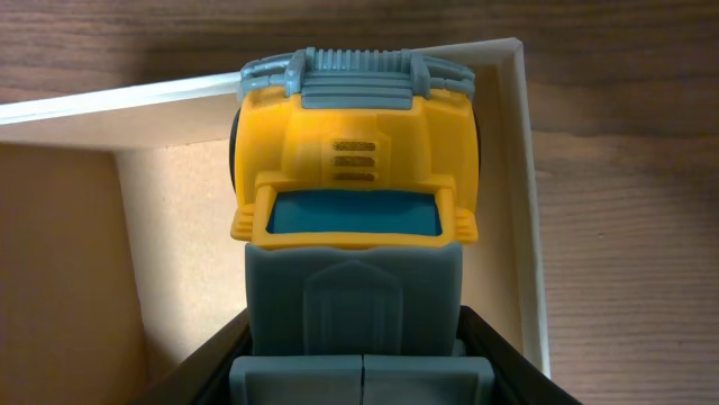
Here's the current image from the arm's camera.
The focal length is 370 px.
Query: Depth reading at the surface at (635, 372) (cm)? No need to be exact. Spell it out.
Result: twenty centimetres
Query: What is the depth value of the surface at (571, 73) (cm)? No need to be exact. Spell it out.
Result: nineteen centimetres
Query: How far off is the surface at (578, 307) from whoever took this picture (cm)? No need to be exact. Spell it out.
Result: twenty centimetres
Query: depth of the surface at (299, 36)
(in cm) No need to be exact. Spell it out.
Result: nineteen centimetres
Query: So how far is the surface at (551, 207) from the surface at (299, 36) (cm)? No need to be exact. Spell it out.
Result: sixteen centimetres
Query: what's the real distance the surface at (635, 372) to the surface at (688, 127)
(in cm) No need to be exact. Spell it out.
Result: thirteen centimetres
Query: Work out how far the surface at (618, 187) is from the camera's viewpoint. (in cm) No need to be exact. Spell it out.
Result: nineteen centimetres
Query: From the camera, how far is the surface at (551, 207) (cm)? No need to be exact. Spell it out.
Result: nineteen centimetres
